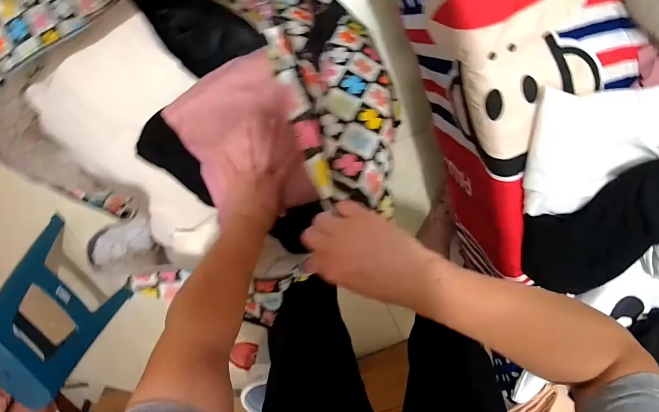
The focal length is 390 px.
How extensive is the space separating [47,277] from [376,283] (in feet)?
3.322

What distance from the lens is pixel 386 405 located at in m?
0.937

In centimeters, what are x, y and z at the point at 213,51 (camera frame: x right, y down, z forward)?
(-18.0, -23.3, 53.5)

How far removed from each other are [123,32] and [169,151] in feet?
0.621

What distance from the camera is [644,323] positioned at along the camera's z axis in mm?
546

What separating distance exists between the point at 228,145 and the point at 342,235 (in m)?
0.262

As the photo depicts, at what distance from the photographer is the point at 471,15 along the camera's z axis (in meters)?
0.382

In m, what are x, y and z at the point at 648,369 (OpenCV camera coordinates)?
(0.250, 0.136, 0.205)

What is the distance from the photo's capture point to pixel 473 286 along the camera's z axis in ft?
0.981

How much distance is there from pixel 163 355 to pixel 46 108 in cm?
50.7

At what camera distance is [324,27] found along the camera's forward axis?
1.624 ft

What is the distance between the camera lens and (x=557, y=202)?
0.461 m

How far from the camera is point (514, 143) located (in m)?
0.451

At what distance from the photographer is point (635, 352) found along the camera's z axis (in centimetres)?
22.1

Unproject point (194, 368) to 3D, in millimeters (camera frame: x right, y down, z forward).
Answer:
(-105, 127, 267)

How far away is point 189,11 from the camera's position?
0.512 meters
